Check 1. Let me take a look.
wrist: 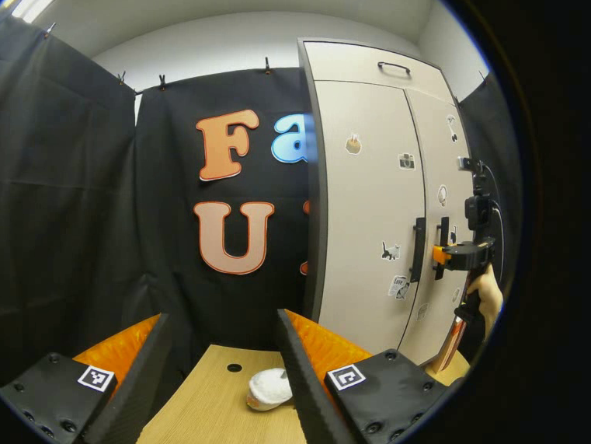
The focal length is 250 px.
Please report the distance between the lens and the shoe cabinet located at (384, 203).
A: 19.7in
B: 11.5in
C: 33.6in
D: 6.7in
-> A
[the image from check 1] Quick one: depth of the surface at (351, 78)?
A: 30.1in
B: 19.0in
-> B
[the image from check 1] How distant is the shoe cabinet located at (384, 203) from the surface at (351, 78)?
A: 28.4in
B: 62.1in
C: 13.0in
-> C
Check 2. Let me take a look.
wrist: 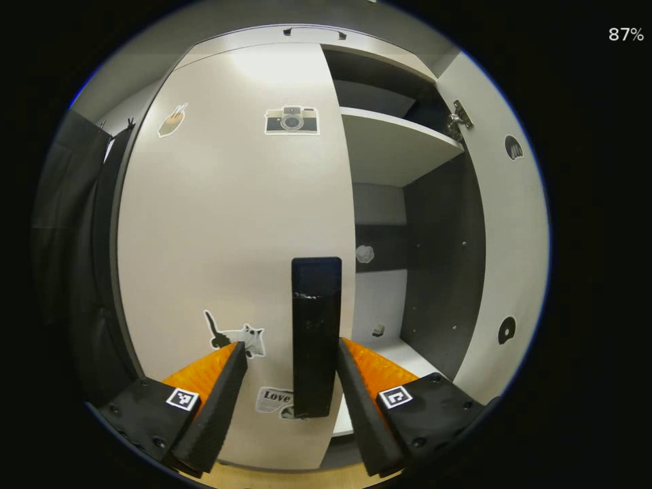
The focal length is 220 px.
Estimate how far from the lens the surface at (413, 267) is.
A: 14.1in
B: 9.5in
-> A
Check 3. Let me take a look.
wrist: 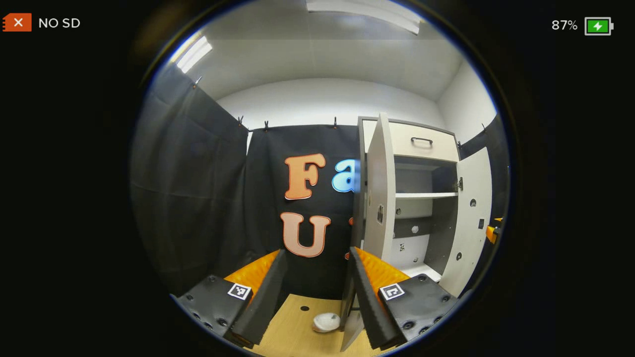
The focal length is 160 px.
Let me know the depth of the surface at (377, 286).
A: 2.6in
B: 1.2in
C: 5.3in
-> A
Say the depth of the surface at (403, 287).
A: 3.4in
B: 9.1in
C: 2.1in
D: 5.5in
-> C
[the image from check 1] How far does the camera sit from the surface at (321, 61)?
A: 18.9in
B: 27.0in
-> A
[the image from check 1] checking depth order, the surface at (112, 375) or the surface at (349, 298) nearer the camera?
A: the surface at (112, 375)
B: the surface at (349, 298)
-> A
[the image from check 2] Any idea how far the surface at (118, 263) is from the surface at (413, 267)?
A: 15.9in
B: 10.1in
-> A
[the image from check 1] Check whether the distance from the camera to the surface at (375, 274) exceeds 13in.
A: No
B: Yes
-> B
